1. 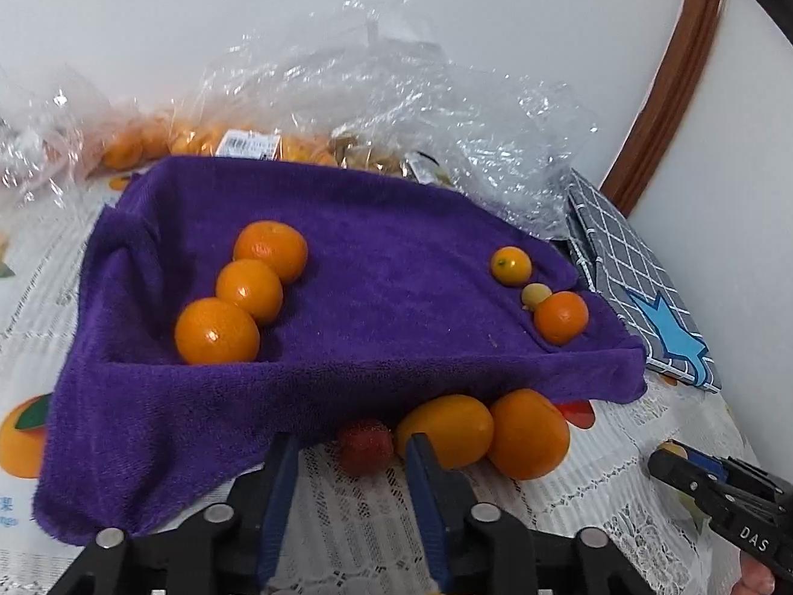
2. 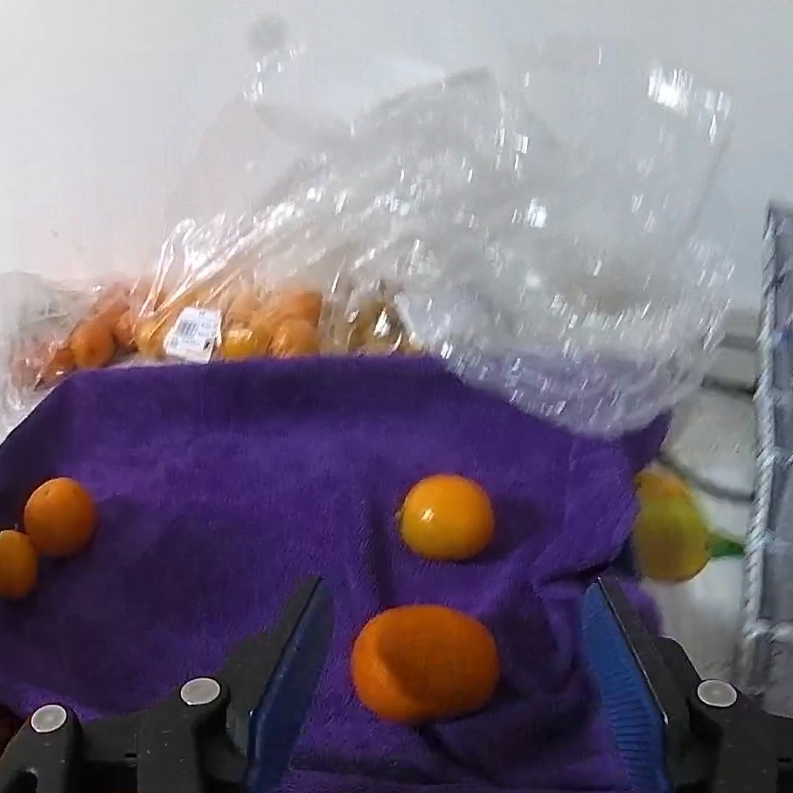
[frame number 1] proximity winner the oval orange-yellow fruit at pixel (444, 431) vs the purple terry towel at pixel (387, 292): The oval orange-yellow fruit.
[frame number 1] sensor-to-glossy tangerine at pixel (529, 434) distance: 6 in.
